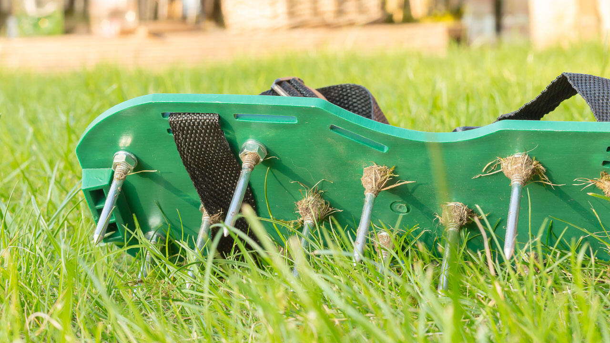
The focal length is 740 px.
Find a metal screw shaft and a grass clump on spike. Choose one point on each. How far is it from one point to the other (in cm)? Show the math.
Metal screw shaft: at (248, 165), depth ≈ 37.1 cm
Grass clump on spike: at (518, 169), depth ≈ 36.5 cm
Gap across the image ≈ 13.3 cm
Depth gap = 37.1 - 36.5 = 0.6 cm
Straight-line distance = √(gap across the image² + depth gap²) = √(13.3² + 0.6²) = 13.3 cm
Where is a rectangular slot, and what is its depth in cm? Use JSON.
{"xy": [266, 118], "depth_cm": 37.8}
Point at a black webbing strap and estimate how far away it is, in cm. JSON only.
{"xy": [209, 164], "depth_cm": 38.9}
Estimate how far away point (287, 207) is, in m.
0.415
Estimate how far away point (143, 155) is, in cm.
39.8
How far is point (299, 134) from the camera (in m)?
0.380
